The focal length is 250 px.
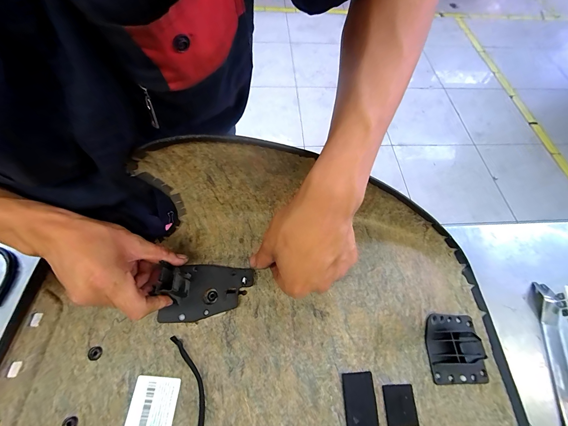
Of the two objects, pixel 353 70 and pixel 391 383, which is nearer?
pixel 353 70

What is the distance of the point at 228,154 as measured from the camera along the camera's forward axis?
0.27 meters

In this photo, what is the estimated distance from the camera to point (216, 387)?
274 millimetres

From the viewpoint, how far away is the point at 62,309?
0.997ft

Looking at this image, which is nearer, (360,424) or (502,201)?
(360,424)

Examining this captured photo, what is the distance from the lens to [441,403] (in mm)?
293

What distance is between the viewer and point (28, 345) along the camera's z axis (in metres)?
0.28

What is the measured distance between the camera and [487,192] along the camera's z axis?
137.9cm

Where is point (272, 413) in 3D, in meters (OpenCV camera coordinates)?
(-0.012, 0.203, 0.256)

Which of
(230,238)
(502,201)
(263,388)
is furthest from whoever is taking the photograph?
(502,201)

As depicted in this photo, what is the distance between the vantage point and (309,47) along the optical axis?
6.477 ft

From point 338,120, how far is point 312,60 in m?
2.04

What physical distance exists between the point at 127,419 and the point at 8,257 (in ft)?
0.98

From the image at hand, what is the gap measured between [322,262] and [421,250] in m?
0.21

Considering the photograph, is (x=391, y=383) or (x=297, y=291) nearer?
(x=297, y=291)

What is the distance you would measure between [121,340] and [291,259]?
240mm

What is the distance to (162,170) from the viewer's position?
295mm

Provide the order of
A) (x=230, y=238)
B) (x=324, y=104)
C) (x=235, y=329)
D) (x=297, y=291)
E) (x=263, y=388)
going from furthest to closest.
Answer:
(x=324, y=104), (x=230, y=238), (x=235, y=329), (x=263, y=388), (x=297, y=291)

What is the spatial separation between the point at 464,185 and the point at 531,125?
0.69 m

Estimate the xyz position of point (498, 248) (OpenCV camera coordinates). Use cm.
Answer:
(34.9, 5.7, 41.3)

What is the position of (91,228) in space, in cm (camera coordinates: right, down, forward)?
(-20.0, 1.6, 26.3)

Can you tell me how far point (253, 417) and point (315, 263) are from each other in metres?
0.18

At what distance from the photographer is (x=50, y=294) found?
0.30 m
